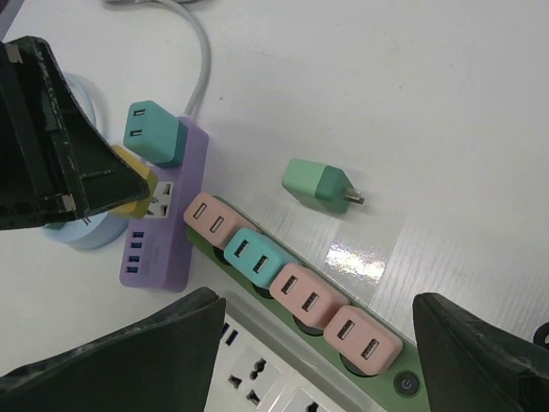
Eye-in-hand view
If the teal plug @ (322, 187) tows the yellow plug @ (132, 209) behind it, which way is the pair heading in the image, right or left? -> Right.
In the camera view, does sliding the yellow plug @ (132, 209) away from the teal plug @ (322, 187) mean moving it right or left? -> Left.
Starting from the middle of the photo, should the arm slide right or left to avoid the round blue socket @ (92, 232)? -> Right.
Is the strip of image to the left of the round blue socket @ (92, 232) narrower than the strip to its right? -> Yes.
